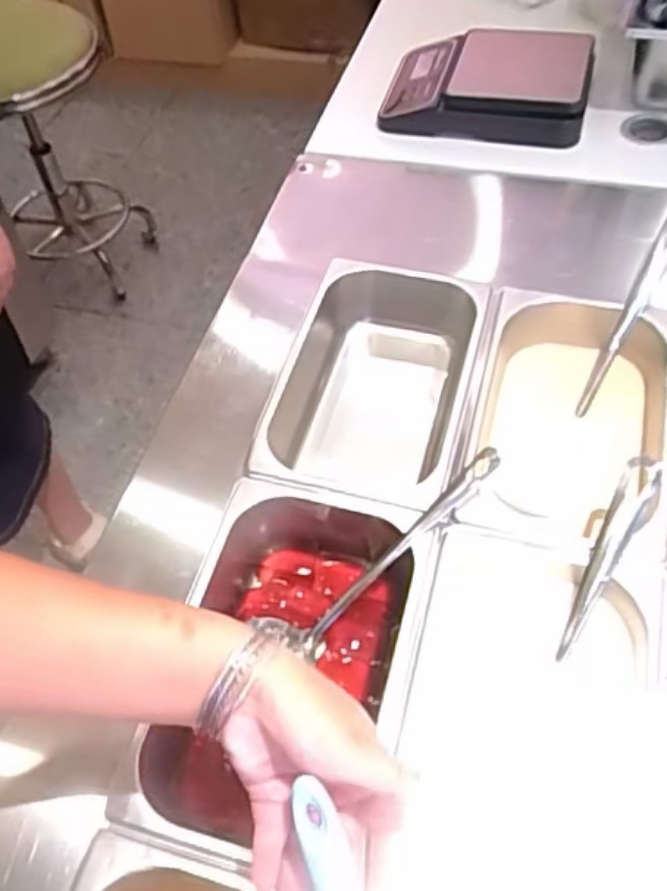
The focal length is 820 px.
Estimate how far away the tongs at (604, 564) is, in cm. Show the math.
Opposite edges: (649, 458), (562, 660)
Actual size ≈ 15.5 cm
Size in pixels = sqrt((649 - 562)^2 + (660 - 458)^2) = 220 px
Distance = focal length * actual size / size in pixels = 820 * 15.5 / 220 = 57.8 cm
